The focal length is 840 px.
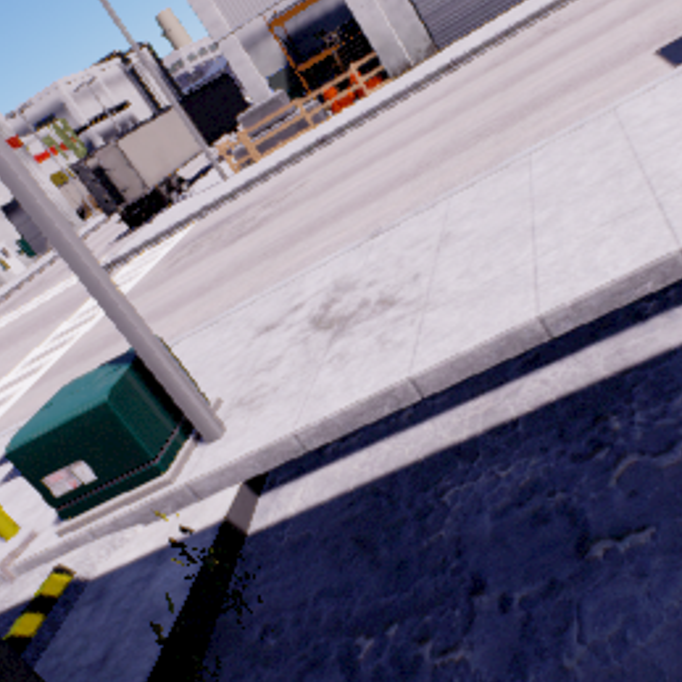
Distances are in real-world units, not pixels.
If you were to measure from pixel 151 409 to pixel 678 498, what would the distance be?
5403 mm

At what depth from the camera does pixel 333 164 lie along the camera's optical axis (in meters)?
22.9

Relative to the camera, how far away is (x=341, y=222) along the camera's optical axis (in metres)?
15.8

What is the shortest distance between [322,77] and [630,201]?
111ft

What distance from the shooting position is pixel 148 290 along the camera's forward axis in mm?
22021

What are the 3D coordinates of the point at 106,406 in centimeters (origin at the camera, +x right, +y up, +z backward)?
(-217, -59, -830)

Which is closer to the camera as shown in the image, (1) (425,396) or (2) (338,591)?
(2) (338,591)

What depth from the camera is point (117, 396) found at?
8408 millimetres

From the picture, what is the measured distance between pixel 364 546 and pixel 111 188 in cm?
3766

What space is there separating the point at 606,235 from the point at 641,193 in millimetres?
736

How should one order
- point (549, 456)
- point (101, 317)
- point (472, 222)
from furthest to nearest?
point (101, 317) → point (472, 222) → point (549, 456)

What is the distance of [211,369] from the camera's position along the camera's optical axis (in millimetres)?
11156

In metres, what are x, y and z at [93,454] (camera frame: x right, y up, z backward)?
(-2.36, -1.07, -8.60)

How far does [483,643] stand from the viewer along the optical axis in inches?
203

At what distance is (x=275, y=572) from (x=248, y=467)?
4.07ft

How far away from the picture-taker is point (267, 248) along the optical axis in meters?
17.7

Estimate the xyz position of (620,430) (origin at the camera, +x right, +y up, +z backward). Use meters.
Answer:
(2.01, -0.63, -5.89)

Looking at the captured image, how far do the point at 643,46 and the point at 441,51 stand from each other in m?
17.2

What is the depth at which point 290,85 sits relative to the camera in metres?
39.8

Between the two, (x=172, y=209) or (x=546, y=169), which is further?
(x=172, y=209)

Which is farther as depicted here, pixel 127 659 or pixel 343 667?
pixel 127 659

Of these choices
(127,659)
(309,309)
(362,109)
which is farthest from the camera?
(362,109)

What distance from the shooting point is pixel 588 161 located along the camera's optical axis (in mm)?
9422
